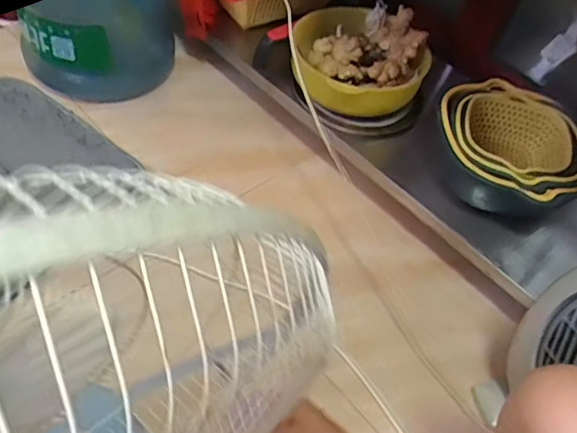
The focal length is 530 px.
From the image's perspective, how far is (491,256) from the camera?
0.804 m

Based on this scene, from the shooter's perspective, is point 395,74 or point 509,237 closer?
point 509,237

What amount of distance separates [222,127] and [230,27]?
0.217 meters

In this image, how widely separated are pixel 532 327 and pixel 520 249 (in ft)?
0.524

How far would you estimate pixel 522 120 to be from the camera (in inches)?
33.64

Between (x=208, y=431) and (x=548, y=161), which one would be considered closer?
(x=208, y=431)

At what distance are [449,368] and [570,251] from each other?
25.0 centimetres

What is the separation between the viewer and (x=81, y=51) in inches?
34.07

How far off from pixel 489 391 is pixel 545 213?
27.7 centimetres

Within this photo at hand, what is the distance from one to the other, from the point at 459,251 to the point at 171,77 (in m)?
0.625

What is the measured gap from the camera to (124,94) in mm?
966

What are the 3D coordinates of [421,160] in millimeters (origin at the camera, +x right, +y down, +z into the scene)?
(228, -97, 914)

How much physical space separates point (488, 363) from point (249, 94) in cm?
62.4

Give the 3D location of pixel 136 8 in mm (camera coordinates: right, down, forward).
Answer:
(-247, -339, 869)

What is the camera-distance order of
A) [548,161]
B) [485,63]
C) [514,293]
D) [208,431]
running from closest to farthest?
[208,431], [514,293], [548,161], [485,63]

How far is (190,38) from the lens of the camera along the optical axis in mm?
1013

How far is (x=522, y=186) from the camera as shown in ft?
2.373

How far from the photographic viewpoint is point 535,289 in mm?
758

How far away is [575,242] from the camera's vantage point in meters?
0.782

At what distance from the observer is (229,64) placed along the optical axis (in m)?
1.008

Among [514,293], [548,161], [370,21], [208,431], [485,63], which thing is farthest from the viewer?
[485,63]

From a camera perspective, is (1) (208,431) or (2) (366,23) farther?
(2) (366,23)

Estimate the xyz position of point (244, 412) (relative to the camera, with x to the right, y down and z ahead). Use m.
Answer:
(-0.021, 0.096, 0.263)
